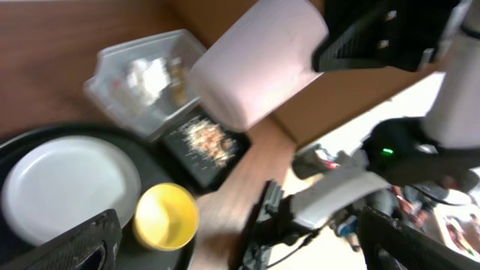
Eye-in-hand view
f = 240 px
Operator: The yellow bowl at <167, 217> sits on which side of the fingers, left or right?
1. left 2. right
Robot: 1.
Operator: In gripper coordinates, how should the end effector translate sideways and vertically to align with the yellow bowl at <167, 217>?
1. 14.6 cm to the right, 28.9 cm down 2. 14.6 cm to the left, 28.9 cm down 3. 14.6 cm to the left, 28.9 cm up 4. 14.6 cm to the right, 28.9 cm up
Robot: 2.
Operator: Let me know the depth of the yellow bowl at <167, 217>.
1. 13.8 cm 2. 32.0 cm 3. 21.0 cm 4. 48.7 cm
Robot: 4.
